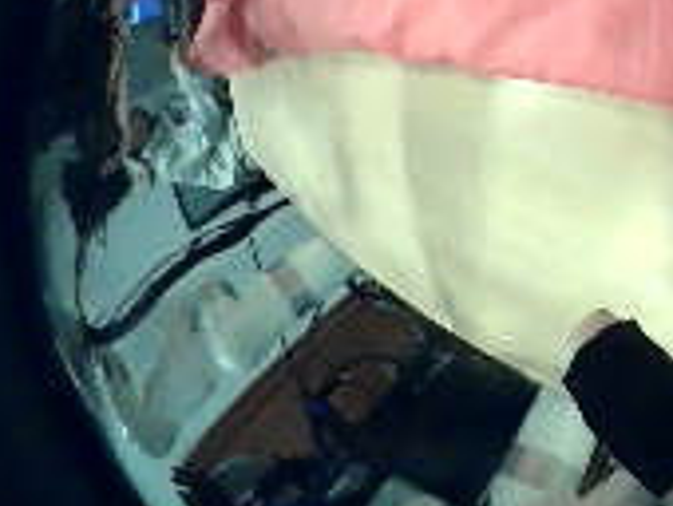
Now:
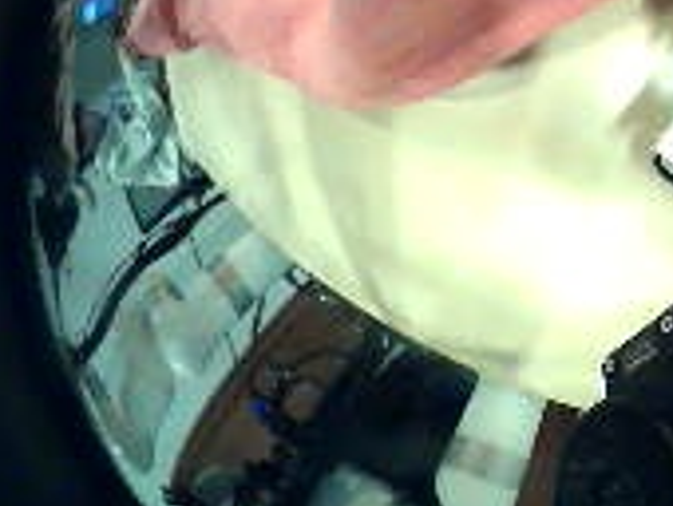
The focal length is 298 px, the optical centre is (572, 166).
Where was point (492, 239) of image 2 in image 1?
[583, 246]
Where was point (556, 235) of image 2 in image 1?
[650, 242]
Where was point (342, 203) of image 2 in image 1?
[421, 209]
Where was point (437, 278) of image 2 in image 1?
[515, 286]
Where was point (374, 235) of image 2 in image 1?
[452, 241]
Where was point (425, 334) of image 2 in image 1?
[490, 342]
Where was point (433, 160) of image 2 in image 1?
[530, 166]
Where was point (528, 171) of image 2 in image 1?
[630, 178]
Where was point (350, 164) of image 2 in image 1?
[435, 170]
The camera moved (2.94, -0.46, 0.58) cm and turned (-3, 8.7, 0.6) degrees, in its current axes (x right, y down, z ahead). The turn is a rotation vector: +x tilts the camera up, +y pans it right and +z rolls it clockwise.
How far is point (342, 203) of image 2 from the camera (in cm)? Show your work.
Same point in image 1: (421, 209)
Lens distortion: too large to triangulate
Estimated depth ≈ 20.9 cm
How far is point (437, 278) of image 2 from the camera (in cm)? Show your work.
Same point in image 1: (515, 286)
Lens distortion: too large to triangulate
Estimated depth ≈ 22.3 cm
